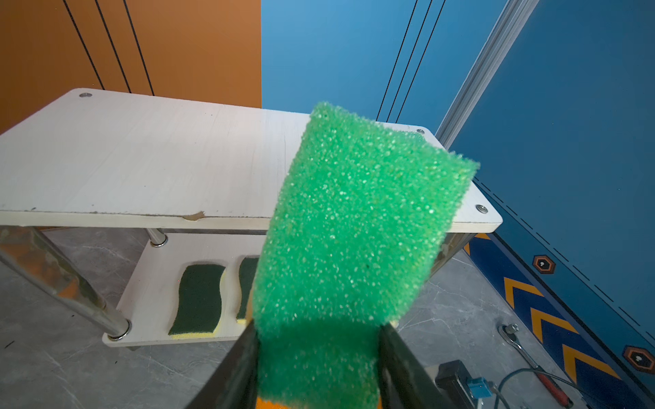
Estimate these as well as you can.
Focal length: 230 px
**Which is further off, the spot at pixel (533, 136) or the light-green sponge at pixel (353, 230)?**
the spot at pixel (533, 136)

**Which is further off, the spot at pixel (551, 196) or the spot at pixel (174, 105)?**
the spot at pixel (551, 196)

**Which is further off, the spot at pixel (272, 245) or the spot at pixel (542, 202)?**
the spot at pixel (542, 202)

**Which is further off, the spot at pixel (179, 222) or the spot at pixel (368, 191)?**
the spot at pixel (179, 222)

